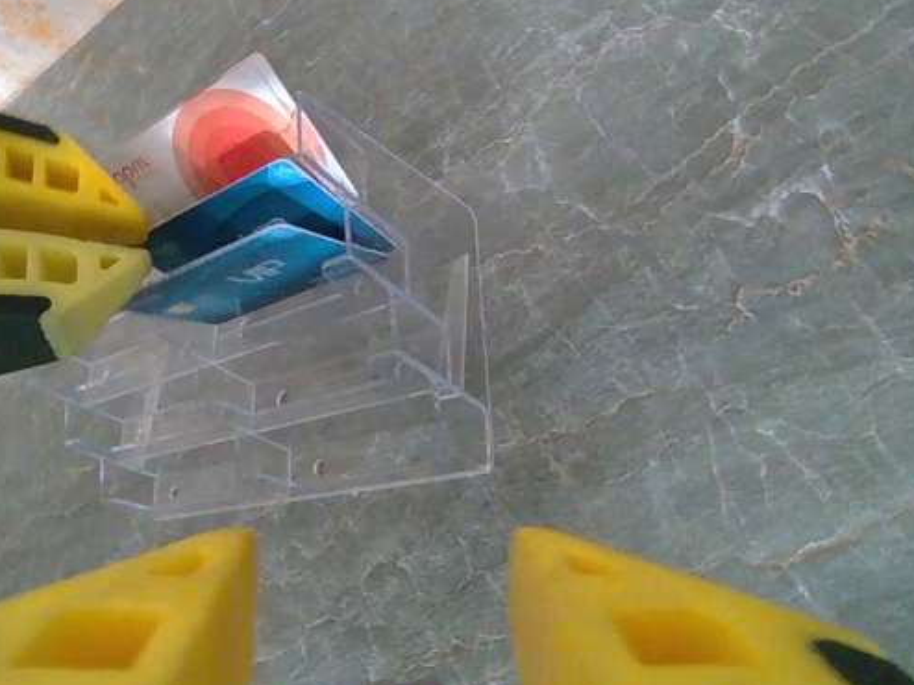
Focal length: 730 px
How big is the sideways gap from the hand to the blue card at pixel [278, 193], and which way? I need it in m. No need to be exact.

0.03 m to the left or so.

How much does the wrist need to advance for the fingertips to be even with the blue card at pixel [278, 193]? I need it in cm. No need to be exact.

15 cm from the fingertips.

